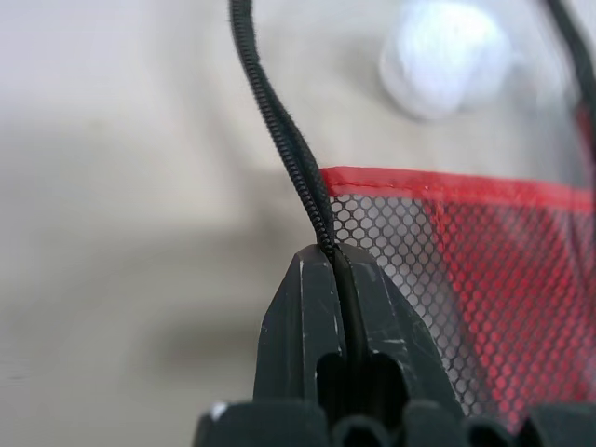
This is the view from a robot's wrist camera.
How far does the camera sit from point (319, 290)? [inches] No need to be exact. 3 inches
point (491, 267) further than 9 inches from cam no
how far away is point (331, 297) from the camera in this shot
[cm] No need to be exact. 7 centimeters
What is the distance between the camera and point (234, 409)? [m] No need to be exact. 0.05 meters
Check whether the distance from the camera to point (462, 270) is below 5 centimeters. no
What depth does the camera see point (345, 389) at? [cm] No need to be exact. 6 centimeters
